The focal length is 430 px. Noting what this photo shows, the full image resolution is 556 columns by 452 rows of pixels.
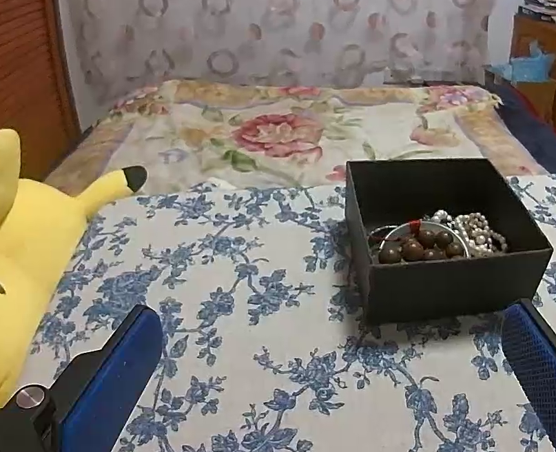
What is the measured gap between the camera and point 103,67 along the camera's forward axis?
2031 mm

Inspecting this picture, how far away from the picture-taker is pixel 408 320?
0.908ft

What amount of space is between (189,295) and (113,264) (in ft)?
0.27

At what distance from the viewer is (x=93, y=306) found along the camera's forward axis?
12.06 inches

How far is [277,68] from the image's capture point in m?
2.08

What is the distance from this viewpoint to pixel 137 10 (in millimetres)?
1864

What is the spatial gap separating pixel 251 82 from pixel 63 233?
68.06 inches

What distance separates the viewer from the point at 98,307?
0.31 m

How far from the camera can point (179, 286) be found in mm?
321

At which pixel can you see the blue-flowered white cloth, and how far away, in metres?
[304,414], 0.230 metres

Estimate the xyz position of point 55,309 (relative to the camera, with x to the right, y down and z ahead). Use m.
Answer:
(-0.179, 0.069, 0.302)

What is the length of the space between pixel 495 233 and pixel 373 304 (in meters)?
0.14

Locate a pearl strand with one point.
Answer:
(479, 231)

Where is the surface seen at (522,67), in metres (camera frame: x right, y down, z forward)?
(1.126, -0.725, 1.631)

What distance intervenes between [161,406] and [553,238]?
34.9 cm

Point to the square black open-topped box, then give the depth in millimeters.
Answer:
(454, 282), 253 millimeters

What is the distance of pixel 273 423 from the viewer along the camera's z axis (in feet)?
0.74

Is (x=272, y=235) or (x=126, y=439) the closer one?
(x=126, y=439)

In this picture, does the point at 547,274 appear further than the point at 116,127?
No

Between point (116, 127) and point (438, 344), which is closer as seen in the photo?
point (438, 344)
